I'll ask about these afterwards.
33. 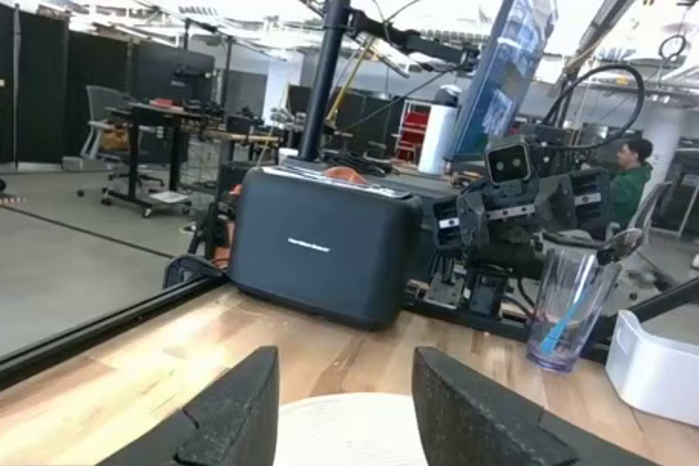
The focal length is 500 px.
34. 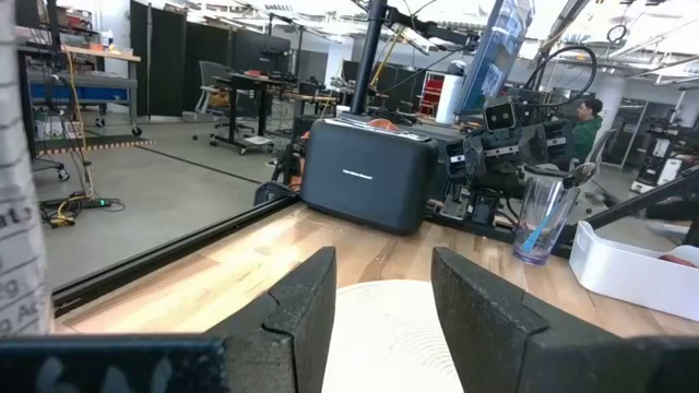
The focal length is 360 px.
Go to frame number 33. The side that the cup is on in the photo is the right.
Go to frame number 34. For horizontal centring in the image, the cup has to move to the left.
